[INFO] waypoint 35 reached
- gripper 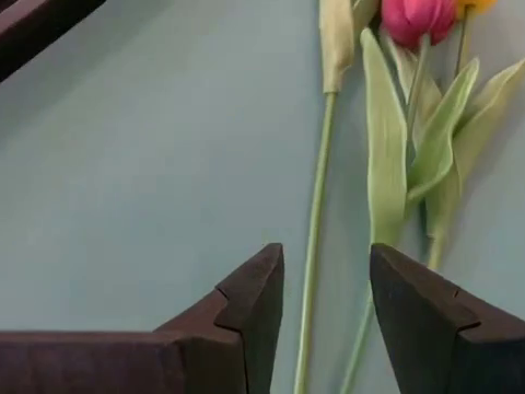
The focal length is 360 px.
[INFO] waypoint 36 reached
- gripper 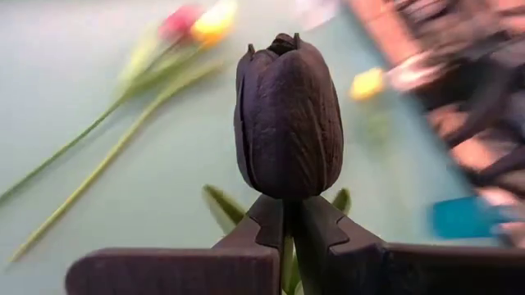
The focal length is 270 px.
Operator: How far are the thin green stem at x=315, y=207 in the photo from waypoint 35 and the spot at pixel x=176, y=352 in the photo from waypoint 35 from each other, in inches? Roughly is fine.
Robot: 5 in
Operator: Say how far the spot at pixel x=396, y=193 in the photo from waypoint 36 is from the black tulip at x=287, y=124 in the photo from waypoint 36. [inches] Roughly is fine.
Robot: 17 in
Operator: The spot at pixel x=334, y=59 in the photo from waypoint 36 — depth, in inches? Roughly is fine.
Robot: 19 in
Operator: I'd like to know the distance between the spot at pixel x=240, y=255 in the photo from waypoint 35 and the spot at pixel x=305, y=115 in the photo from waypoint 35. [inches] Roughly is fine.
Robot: 3 in
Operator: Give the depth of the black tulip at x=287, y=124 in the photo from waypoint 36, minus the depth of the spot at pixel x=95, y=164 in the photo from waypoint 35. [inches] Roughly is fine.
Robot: -3 in
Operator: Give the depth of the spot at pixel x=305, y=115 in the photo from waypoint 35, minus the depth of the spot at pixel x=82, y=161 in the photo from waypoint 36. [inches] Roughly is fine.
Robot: -3 in
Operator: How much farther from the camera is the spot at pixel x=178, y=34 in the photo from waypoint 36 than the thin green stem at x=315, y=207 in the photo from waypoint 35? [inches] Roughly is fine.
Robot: 6 in
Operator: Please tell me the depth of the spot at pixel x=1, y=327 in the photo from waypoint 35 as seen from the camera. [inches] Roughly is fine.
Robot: 5 in
